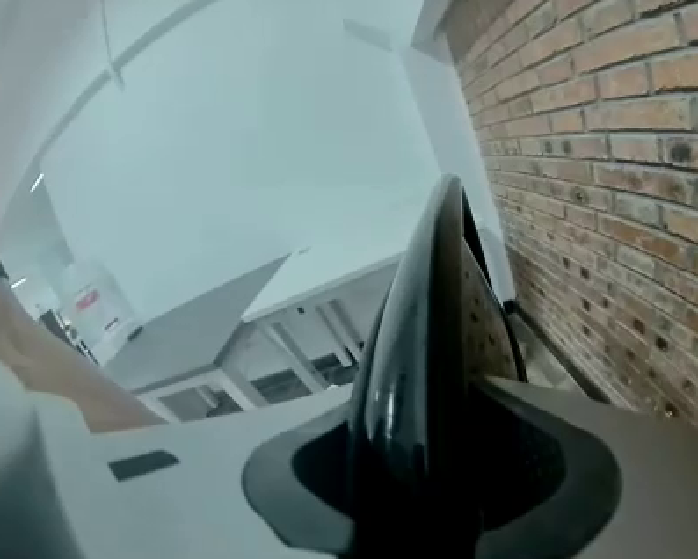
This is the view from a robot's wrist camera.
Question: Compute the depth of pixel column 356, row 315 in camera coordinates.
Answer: Roughly 147cm

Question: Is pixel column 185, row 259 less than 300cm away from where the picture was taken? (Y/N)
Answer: Y

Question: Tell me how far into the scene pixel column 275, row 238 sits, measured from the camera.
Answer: Roughly 131cm

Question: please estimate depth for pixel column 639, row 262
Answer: Roughly 31cm

